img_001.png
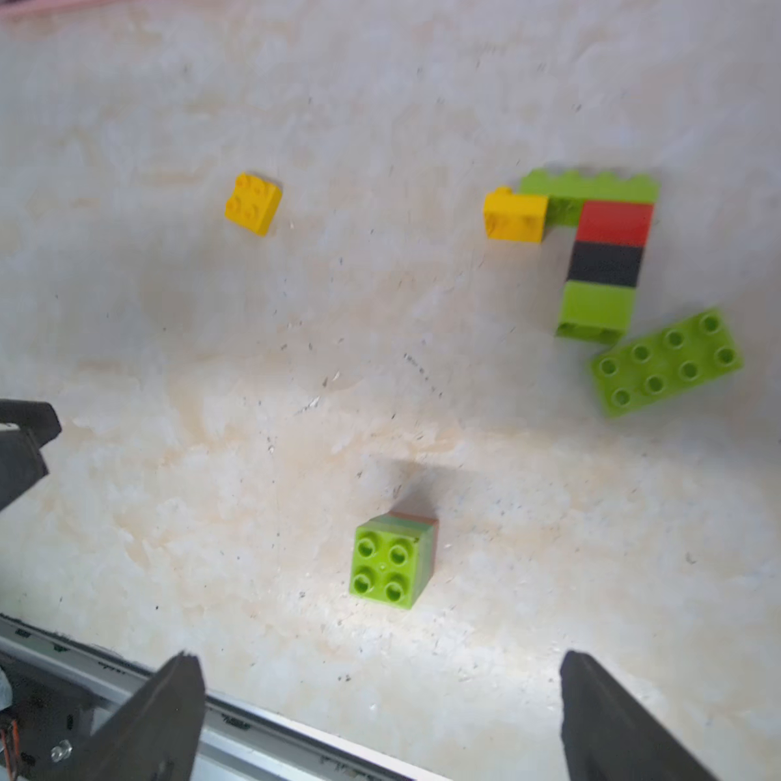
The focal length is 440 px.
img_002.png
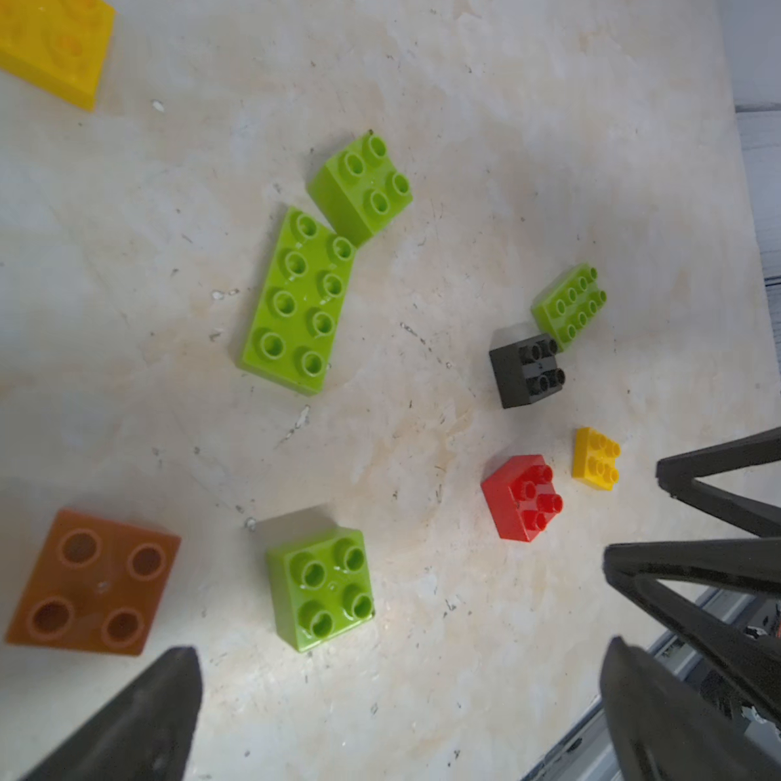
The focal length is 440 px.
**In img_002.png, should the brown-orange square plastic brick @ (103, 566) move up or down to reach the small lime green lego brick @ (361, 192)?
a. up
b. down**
a.

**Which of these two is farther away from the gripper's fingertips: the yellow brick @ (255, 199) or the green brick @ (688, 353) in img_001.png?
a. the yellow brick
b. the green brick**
a.

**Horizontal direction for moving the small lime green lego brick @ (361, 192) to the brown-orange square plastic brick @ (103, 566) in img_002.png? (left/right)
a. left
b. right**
a.

